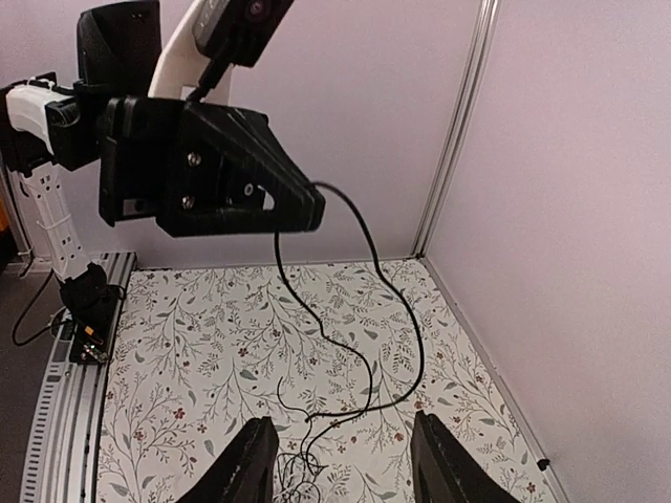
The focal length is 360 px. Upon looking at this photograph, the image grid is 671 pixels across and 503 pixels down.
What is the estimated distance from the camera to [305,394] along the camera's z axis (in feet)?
1.834

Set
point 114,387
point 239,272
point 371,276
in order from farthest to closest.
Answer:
1. point 371,276
2. point 239,272
3. point 114,387

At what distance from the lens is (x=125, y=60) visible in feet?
0.576

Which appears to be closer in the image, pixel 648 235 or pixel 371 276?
pixel 648 235

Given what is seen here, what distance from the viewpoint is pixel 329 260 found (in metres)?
0.911

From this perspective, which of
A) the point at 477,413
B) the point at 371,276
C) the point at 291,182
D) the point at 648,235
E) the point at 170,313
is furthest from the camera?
the point at 371,276

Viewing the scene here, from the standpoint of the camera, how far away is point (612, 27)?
346 mm

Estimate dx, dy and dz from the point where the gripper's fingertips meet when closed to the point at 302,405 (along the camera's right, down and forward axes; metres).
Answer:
(-0.057, 0.201, 0.449)

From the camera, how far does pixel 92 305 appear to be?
536 millimetres

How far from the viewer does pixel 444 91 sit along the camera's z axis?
707 millimetres

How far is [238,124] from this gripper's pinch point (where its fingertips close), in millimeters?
135

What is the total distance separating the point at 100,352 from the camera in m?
0.521

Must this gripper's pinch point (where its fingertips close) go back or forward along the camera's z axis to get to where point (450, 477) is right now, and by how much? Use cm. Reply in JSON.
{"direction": "back", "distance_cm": 3.0}

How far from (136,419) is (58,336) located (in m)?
0.255

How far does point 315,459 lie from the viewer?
0.466 m

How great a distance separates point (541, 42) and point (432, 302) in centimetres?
58.8

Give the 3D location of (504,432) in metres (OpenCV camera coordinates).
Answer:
(0.298, 0.325, 0.530)

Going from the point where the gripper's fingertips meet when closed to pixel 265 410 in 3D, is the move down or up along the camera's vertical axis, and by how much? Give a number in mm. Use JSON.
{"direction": "down", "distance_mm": 204}

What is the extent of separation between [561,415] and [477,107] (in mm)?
632

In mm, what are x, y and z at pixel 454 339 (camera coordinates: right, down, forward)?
(245, 187, 703)

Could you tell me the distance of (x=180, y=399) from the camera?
50.6 centimetres

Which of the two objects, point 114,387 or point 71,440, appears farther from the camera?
point 114,387

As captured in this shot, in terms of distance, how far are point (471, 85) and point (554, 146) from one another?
26.3cm

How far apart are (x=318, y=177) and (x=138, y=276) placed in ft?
1.499

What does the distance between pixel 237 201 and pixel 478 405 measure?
592mm

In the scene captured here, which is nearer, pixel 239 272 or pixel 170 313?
pixel 170 313

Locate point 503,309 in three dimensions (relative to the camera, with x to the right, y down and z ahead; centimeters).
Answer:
(33.0, 12.0, 64.8)
